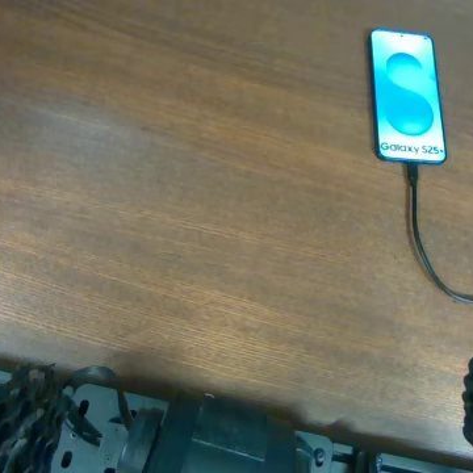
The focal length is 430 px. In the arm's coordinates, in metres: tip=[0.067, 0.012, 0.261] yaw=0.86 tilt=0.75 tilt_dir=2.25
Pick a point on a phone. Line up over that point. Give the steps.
Phone: at (405, 83)
Going straight down, the gripper lands at: (210, 367)
Offset right in the picture ~ 0.195 m
Offset up in the picture ~ 0.295 m
Picture right, in the arm's axes = (cos(yaw), sin(yaw)) = (cos(0.86), sin(0.86)) = (0.652, 0.758)
Picture up, in the arm's axes = (-sin(yaw), cos(yaw)) = (-0.758, 0.652)
Move = offset right * picture right + offset up * picture up = 0.195 * (0.652, 0.758) + 0.295 * (-0.758, 0.652) = (-0.096, 0.340) m
Target = tip + move = (0.067, 0.012) + (-0.096, 0.340) = (-0.029, 0.352) m
Length of the move = sqrt((-0.096)**2 + 0.340**2) = 0.353 m
Lined up to begin with (within 0.02 m)? 0.353 >= 0.02, so no
